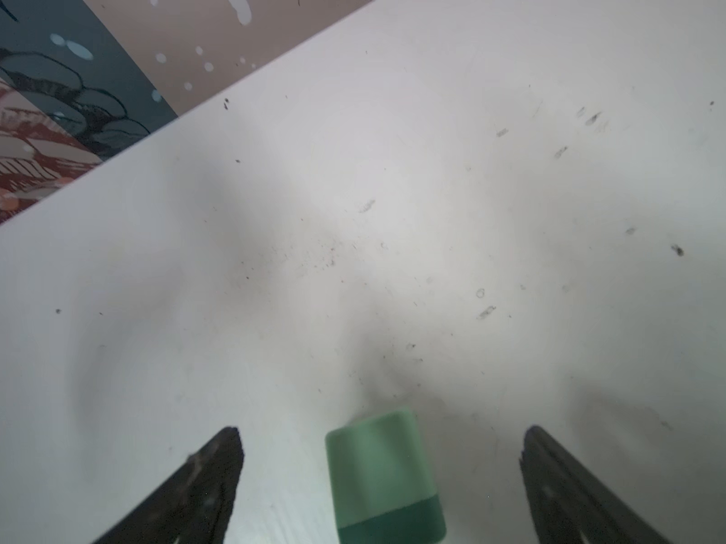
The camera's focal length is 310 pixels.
Of the two, the green plug at [384, 474] and the surface at [20, 187], which is closest to the camera? The green plug at [384, 474] is closer.
Of the two, the surface at [125, 475] and the surface at [362, 146], which is closest to the camera? The surface at [125, 475] is closer.
Of the two, the surface at [202, 146] and the surface at [446, 501], which is closest to the camera? The surface at [446, 501] is closer.
Of the two, the surface at [38, 382] and the surface at [154, 450], which is closest to the camera? The surface at [154, 450] is closer.
If you measured straight from the surface at [38, 382] to the surface at [125, 475] with a ruler, what would you get? [millimeters] They're about 89 millimeters apart.
